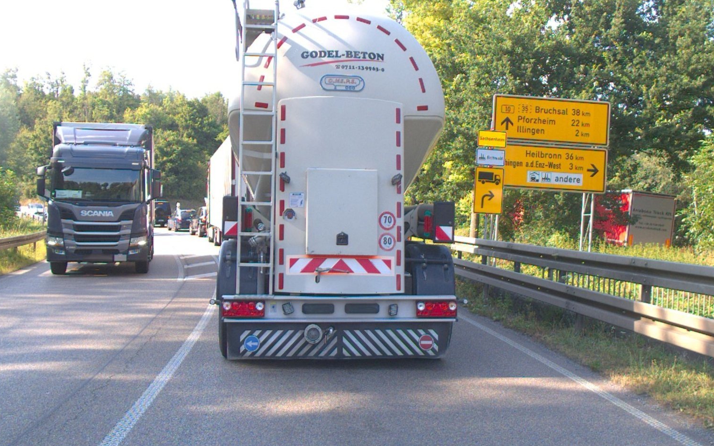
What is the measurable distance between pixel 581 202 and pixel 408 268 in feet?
55.8

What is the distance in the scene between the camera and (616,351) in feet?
27.8

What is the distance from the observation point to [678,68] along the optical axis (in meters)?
24.1

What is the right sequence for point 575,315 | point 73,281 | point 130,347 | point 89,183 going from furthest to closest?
1. point 89,183
2. point 73,281
3. point 575,315
4. point 130,347

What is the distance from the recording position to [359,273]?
7.77 metres

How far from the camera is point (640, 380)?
7299 millimetres

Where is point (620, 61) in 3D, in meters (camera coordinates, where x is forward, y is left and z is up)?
(25.87, -8.90, 5.19)

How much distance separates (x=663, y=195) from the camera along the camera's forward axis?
4134 cm

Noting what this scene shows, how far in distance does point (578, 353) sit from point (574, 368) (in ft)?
1.69

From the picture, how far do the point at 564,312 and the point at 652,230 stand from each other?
3341cm

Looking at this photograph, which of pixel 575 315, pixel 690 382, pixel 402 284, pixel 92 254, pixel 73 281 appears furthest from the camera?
pixel 92 254

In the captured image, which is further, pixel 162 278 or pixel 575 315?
pixel 162 278

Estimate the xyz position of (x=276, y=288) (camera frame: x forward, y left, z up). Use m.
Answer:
(7.79, 0.82, -0.64)

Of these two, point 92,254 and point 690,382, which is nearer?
point 690,382

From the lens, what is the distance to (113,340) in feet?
30.4

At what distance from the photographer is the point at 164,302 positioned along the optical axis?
13408 millimetres

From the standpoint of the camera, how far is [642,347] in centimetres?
865

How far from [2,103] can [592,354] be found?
156ft

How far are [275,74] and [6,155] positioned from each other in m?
43.7

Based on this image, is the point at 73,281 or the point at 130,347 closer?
the point at 130,347

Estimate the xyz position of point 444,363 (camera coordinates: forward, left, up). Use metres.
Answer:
(8.30, -0.95, -1.45)

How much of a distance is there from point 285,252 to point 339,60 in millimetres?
2017

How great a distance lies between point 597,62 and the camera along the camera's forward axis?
83.5ft
